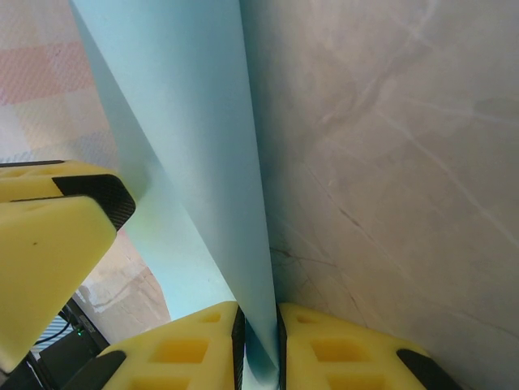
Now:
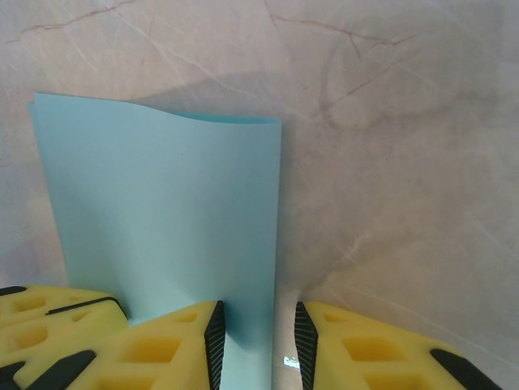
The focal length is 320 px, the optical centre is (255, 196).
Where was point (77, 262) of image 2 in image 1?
[123, 140]
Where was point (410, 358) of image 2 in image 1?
on the gripper
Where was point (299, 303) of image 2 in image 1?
on the gripper
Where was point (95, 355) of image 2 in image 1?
on the gripper
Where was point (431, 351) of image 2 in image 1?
on the gripper
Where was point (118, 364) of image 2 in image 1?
on the gripper
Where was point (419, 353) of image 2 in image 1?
on the gripper
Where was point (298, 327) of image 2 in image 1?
on the gripper
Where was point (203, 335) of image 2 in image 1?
on the gripper
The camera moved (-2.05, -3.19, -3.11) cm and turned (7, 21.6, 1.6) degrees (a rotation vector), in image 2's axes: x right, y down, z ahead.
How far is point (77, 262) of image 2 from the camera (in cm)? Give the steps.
Match in image 1: (123, 140)
Lens distortion: small
Without the rotation = (123, 140) rotated by (-7, -21.6, -1.6) degrees = (-52, 177)
Parallax in x = -52 - 77 = -129 px
Pixels from centre = -52 - 255 = -307 px
Depth = (focal length * move right - pixels from centre * move ahead) / parallax = (320 * (-2.05) - (-307) * (-3.11)) / (-129) = (-656 - 954.77) / (-129) = -1610.77 / (-129) = 12.5 cm
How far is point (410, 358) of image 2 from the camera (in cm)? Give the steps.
Match in image 1: it moves with the camera, so can't triangulate
Estimated depth ~ 5.9 cm
